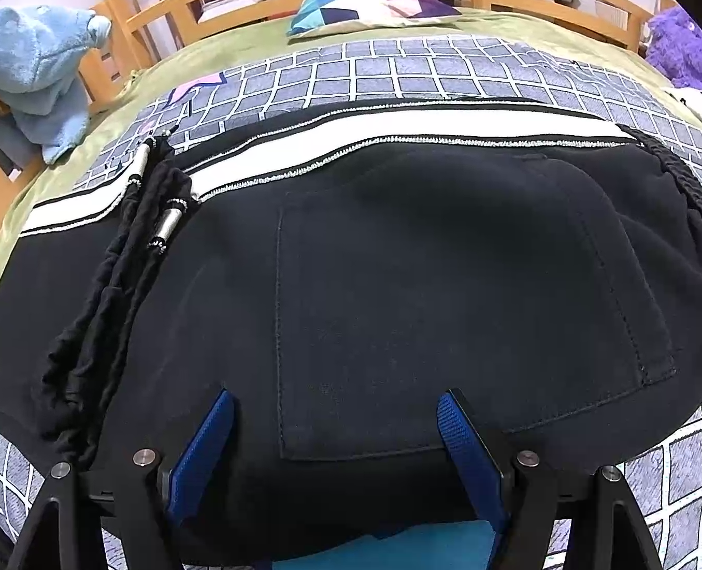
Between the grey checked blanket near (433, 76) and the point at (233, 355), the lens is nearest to the point at (233, 355).
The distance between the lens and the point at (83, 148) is 44 cm.
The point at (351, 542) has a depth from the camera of 9 cm.
